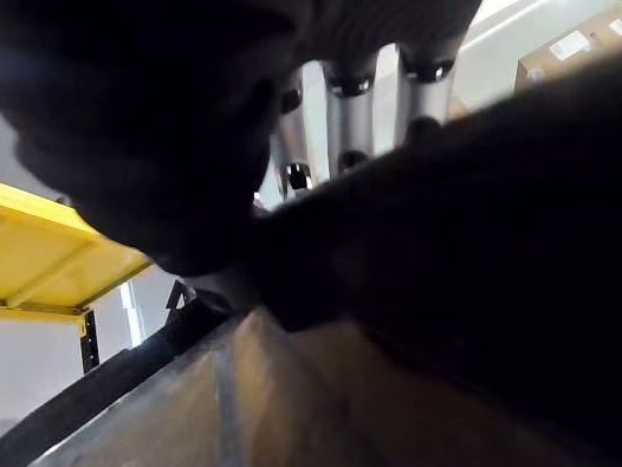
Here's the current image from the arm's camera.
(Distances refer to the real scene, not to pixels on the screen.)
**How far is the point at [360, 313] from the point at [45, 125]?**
8.0 centimetres

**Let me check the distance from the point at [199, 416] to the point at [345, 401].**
5.8 centimetres

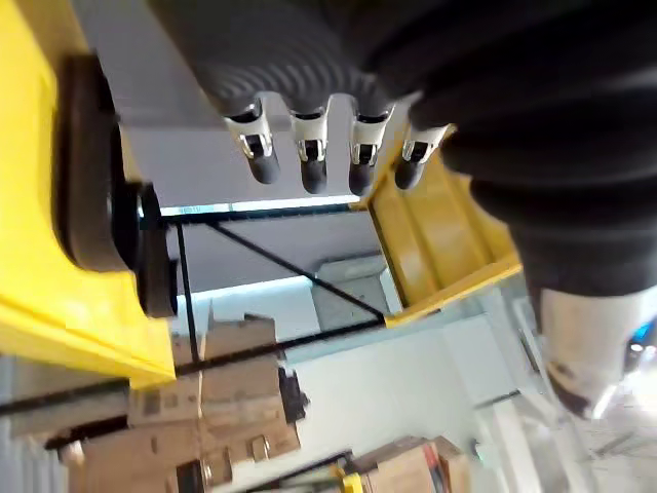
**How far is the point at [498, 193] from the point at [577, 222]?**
1.7 centimetres

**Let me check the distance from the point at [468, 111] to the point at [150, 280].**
55.1 centimetres

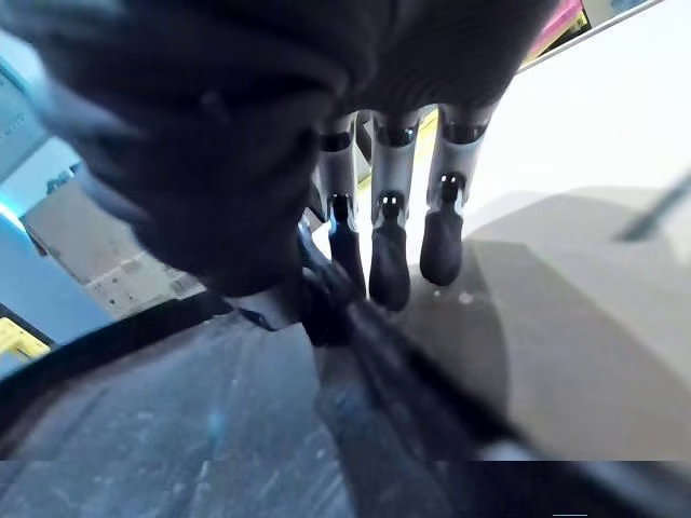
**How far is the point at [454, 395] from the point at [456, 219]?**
8.0 centimetres

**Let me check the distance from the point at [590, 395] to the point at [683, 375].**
4.7 centimetres

